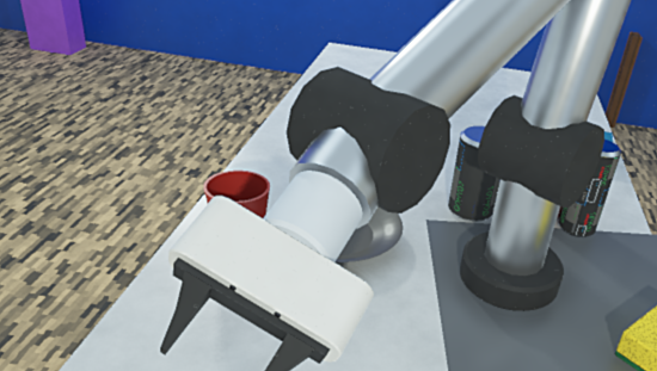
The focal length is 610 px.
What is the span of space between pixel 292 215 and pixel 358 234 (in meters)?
0.384

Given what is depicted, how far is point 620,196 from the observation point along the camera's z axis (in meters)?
0.934

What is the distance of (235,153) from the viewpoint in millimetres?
2649

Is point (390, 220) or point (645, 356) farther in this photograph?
point (390, 220)

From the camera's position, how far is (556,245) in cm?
80.9

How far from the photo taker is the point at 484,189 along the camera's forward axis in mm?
819

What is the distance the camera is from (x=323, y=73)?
1.683ft

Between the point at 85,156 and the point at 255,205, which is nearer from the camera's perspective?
the point at 255,205

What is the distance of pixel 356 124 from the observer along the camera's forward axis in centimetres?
46.9

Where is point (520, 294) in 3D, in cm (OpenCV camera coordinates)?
(21.6, 12.3, 67.3)

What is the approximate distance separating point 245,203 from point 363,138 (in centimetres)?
27.2

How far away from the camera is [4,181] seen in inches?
93.16

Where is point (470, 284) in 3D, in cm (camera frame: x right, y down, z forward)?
(16.7, 11.7, 71.0)

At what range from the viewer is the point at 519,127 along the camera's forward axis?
0.622 metres

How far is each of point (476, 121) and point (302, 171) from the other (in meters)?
0.760

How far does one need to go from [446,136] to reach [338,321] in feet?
0.614

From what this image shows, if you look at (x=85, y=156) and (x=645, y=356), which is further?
(x=85, y=156)
